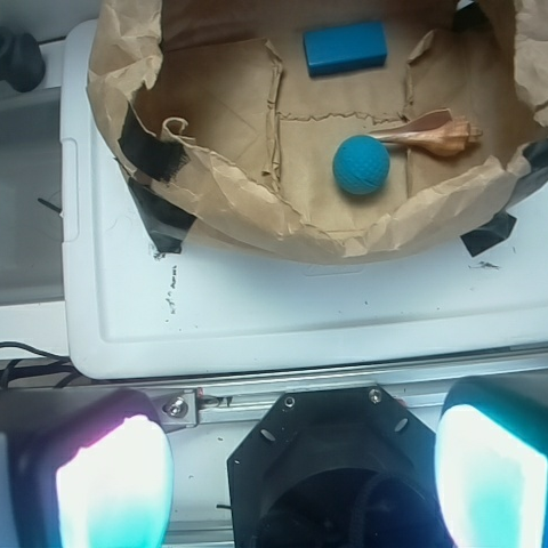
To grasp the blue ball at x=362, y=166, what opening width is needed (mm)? 38
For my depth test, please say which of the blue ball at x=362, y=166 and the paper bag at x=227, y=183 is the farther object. blue ball
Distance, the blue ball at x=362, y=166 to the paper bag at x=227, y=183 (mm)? 128
